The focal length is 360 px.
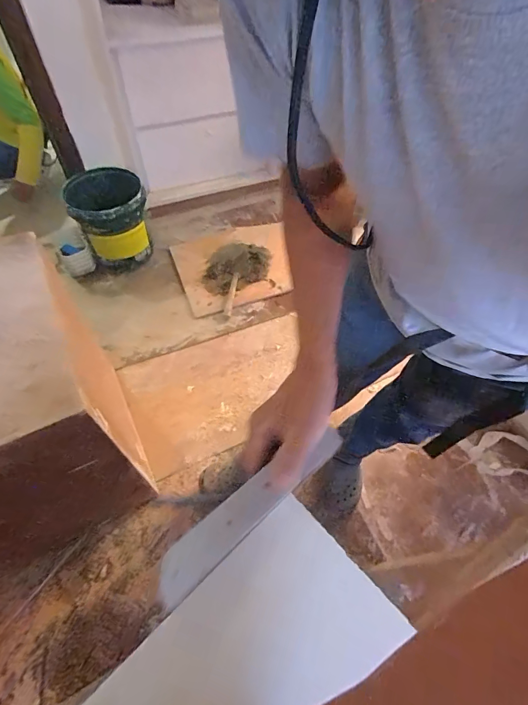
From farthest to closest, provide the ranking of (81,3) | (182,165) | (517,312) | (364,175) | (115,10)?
1. (182,165)
2. (115,10)
3. (81,3)
4. (517,312)
5. (364,175)

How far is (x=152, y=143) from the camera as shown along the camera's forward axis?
1.667 m

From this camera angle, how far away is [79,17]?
1164mm

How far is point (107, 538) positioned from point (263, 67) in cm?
217.2

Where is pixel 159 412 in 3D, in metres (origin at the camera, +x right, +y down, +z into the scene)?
(-0.356, 0.204, 1.224)

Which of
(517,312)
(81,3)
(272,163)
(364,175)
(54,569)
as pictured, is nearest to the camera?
(364,175)

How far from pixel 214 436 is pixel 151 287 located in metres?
0.756

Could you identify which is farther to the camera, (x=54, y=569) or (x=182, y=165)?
(x=182, y=165)

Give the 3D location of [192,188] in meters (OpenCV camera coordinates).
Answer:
(-0.368, -0.840, 1.853)

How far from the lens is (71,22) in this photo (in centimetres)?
115.7

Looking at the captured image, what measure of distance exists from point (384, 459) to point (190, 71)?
6.161 ft

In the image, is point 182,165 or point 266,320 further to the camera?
point 182,165

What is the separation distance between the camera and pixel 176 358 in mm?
1342

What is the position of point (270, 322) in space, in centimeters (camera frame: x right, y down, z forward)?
(2.5, -12.2, 144.5)

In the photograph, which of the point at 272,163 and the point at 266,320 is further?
the point at 272,163

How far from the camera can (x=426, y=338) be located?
0.414m

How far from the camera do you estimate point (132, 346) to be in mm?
1360

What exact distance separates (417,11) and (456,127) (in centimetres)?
5.4

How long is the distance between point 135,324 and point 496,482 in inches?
54.47

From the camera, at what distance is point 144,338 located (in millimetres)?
1393

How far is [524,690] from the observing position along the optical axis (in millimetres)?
150

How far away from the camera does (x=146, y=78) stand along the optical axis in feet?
5.071

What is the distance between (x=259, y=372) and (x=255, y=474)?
1.009 metres
